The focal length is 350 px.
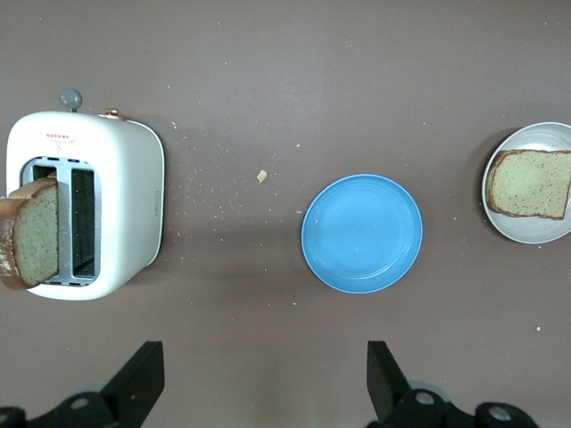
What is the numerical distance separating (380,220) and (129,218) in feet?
1.242

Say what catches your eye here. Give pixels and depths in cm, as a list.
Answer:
- blue plate [361, 233]: 57.6 cm

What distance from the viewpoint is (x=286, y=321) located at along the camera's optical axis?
1.981 feet

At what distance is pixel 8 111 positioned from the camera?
519mm

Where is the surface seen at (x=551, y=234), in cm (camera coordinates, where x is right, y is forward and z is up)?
(44.7, 58.1, -2.8)

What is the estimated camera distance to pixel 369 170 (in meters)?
0.564

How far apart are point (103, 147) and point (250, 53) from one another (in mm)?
266

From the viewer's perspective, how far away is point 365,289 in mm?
580

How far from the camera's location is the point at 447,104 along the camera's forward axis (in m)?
0.551

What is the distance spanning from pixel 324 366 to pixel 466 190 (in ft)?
1.294

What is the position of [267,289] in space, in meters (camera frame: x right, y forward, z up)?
(-0.036, 0.592, -0.122)

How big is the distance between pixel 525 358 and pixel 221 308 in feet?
1.867

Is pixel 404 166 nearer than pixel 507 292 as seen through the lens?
Yes

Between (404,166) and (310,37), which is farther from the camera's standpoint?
(404,166)

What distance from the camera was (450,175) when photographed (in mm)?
572

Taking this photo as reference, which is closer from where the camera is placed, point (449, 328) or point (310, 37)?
point (310, 37)

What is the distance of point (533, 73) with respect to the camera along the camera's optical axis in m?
0.549

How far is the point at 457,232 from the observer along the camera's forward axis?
591 mm
